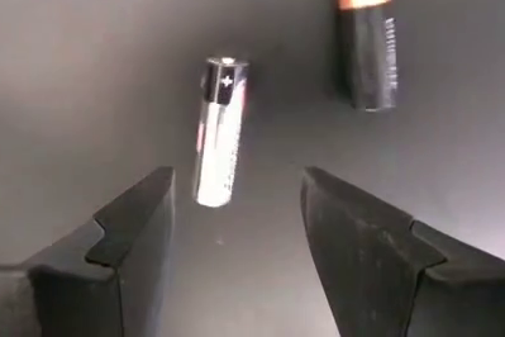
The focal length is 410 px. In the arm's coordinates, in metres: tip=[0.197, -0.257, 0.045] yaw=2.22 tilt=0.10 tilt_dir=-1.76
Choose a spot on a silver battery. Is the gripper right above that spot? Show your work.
Silver battery: at (219, 132)
Spot straight below the gripper: (233, 128)
Gap right in the image: about -0.005 m
Gap up in the image: about -0.001 m
Image right, in the arm's axes = (cos(yaw), sin(yaw)) = (cos(2.22), sin(2.22)) = (-0.605, 0.797)
Image up, in the arm's axes = (-sin(yaw), cos(yaw)) = (-0.797, -0.605)
Move = gap right * image right + gap up * image up = -0.005 * (-0.605, 0.797) + (-0.001) * (-0.797, -0.605) = (0.004, -0.003) m
New position = tip + move = (0.197, -0.257) + (0.004, -0.003) = (0.201, -0.260) m
Distance to move = sqrt(0.004^2 + (-0.003)^2) = 0.005 m
Lined up (within 0.02 m)? 0.005 < 0.02, so yes
